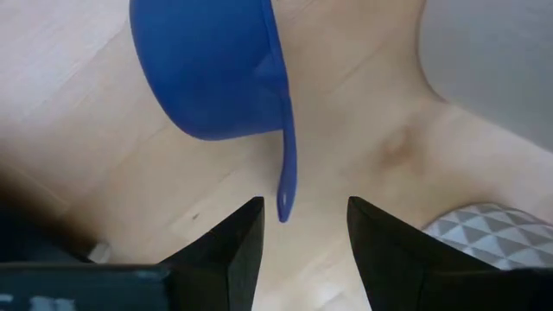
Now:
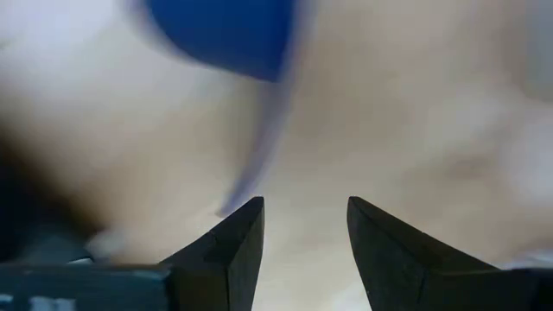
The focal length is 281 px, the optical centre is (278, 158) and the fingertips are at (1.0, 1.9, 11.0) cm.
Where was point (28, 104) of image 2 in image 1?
[22, 154]
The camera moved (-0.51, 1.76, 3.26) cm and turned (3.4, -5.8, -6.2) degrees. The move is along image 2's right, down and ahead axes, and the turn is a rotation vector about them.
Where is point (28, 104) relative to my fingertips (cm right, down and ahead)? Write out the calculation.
Same point in image 1: (22, 154)
Lens distortion: small
Corrected for the turn = (22, 154) rotated by (-3.4, 5.8, 6.2) degrees = (71, 146)
Shift in x = 71 - 28 = 43 px
Pixels from centre = 71 - 278 = -207 px
Depth = (focal length * move right - pixels from centre * move ahead) / shift = (281 * (-0.51) - (-207) * 3.26) / 43 = (-143.31 - (-674.82)) / 43 = 531.51 / 43 = 12.4 cm
Right of the camera ~ -11.2 cm
Down from the camera ~ -2.4 cm
From the fingertips = (right, down, depth) - fingertips = (-11.2, -2.4, 12.4) - (1.0, 1.9, 11.0) = (-12.2, -4.3, 1.4) cm
If I closed now, would that point be between the fingertips? no
